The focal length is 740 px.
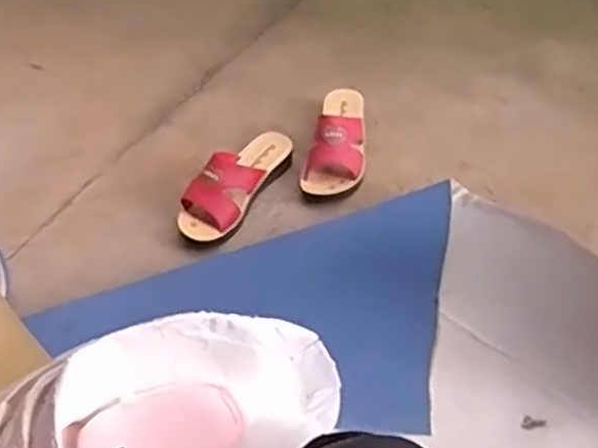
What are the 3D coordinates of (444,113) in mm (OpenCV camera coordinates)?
(229, -174, 1175)

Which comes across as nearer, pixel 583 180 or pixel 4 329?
pixel 4 329

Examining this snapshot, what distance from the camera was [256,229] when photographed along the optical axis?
1.05 meters

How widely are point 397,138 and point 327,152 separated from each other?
14.5cm

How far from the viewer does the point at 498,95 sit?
1.20 metres

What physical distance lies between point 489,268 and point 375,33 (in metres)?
0.58

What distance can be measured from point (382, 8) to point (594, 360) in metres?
0.80

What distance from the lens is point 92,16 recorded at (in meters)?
1.40

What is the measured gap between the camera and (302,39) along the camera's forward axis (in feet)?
4.36

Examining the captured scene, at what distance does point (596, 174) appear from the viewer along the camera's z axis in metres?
1.08

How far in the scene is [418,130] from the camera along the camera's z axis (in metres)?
1.15

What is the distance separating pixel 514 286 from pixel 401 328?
0.14 meters

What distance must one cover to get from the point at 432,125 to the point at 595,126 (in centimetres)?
24.7

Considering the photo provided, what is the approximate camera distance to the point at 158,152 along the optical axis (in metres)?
1.17

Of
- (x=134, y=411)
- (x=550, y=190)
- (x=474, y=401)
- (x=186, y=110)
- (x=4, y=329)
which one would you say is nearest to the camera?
(x=134, y=411)

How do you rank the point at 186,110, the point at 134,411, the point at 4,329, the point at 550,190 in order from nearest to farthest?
the point at 134,411 → the point at 4,329 → the point at 550,190 → the point at 186,110

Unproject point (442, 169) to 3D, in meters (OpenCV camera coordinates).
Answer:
(0.212, -0.081, 1.100)

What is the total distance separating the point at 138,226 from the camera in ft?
3.46

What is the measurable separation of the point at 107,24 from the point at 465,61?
652mm

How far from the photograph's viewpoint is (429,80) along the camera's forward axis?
123.1 centimetres

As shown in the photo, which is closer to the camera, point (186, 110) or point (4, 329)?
point (4, 329)

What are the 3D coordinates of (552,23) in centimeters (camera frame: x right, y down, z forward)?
(44.5, -35.3, 132.4)
